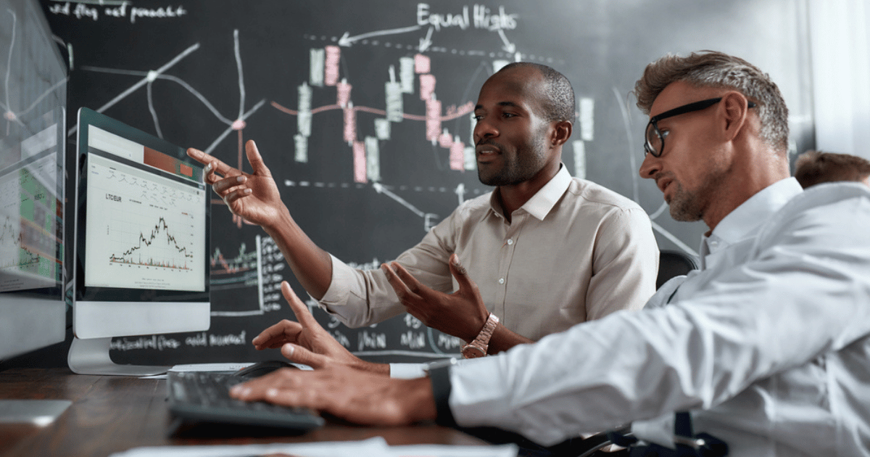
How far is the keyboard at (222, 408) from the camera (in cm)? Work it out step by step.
Opposite edges: (168, 407), (324, 420)
Actual span: about 14.0 cm
Apparent span = sqrt((324 - 168)^2 + (420 - 407)^2) = 157 px
Focal length: about 560 px
Distance = focal length * actual span / apparent span = 560 * 14.0 / 157 = 49.9 cm
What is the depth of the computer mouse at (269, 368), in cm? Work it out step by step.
Opposite edges: (234, 375), (288, 362)
Actual span: about 10.0 cm
Apparent span = sqrt((288 - 234)^2 + (375 - 362)^2) = 56 px
Distance = focal length * actual span / apparent span = 560 * 10.0 / 56 = 100.0 cm
